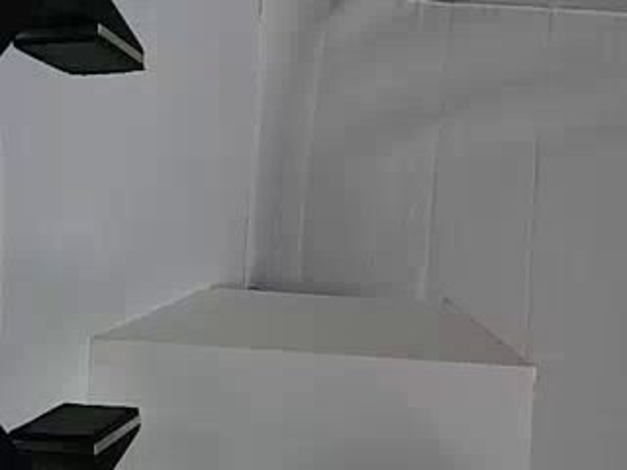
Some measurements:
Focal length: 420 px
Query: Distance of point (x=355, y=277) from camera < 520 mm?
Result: nope
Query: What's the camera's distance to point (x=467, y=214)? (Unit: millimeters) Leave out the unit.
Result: 932
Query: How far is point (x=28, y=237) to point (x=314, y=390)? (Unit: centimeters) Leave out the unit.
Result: 25.6
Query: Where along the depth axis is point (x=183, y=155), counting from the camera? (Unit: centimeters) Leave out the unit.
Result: 58.4
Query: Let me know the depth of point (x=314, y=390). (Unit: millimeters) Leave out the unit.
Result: 381
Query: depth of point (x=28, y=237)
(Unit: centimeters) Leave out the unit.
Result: 32.6
